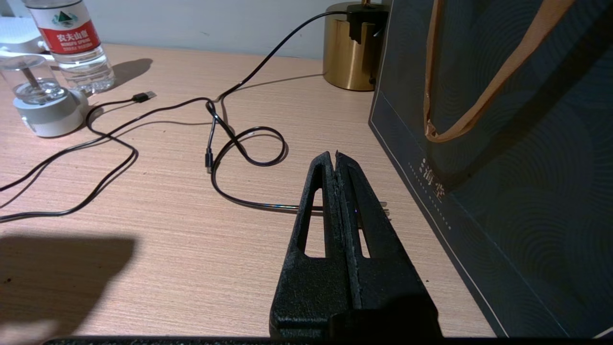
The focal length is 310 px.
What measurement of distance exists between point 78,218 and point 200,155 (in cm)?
13.7

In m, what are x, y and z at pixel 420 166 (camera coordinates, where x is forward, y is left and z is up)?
(0.313, -0.116, 0.009)

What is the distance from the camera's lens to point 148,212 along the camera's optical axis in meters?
0.310

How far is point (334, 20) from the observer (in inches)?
18.37

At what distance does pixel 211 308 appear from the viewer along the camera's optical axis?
9.46 inches

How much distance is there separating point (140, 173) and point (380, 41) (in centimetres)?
37.0

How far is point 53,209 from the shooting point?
1.021 feet

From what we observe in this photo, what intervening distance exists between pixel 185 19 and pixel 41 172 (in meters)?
0.387

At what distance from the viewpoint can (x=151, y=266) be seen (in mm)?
266

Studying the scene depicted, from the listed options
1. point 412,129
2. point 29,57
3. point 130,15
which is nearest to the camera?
point 412,129

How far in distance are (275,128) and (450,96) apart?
239 millimetres

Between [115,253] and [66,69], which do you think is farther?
[66,69]

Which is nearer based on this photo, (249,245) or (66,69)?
(249,245)

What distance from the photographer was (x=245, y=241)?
0.942 ft

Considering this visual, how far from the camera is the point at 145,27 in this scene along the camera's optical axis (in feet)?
2.005

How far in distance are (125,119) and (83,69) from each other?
0.357ft

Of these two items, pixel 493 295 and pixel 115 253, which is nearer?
pixel 493 295

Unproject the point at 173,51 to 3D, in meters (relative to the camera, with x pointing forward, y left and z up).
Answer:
(0.610, 0.262, 0.243)

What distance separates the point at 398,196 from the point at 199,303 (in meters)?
0.222

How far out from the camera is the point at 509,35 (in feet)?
0.602

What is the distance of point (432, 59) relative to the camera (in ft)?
0.847

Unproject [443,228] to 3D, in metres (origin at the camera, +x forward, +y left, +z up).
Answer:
(0.288, -0.128, -0.050)

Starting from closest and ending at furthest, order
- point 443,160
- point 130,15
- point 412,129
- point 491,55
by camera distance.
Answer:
1. point 491,55
2. point 443,160
3. point 412,129
4. point 130,15
